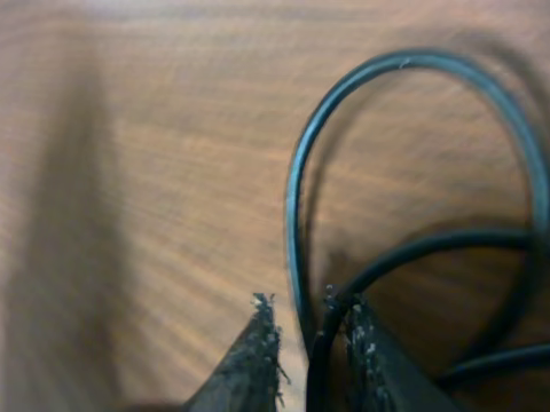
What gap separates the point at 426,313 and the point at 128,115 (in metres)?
0.167

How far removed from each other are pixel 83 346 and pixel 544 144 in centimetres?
19.5

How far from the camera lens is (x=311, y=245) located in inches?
4.61

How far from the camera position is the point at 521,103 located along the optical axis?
0.089m

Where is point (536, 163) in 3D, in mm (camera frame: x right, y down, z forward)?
(63, -10, 85)

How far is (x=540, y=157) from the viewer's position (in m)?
0.085

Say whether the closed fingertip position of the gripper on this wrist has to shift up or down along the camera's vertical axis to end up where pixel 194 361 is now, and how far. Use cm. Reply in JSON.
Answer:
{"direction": "down", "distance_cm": 2.1}

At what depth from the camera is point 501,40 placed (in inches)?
3.73

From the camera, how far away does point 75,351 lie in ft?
0.587

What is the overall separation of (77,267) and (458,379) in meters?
0.178

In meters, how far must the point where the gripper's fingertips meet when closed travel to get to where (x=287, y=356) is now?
0.023

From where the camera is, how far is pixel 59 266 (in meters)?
0.203

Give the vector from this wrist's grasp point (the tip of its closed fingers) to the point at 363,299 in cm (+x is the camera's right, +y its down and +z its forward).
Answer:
(1.8, -0.8, 0.9)

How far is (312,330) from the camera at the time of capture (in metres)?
0.111

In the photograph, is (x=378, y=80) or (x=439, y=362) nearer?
(x=439, y=362)

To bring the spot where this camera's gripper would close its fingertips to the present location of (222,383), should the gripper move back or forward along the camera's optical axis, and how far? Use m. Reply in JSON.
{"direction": "back", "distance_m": 0.030}

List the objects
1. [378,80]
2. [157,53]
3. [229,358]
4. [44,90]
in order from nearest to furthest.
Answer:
1. [229,358]
2. [378,80]
3. [157,53]
4. [44,90]

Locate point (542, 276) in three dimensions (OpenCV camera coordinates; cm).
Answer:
(6.1, 1.6, 8.0)

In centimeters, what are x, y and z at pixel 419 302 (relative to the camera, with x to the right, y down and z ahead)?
(3.8, 2.5, 9.5)

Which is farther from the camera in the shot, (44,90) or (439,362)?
(44,90)

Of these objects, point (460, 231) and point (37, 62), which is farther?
point (37, 62)

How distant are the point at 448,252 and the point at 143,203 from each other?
0.130 m

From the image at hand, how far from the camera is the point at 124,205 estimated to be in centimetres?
17.9

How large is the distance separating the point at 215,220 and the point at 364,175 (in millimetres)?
61

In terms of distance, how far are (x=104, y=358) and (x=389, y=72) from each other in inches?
6.36

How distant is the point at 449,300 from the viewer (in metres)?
0.091

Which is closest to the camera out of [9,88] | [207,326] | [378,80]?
[378,80]
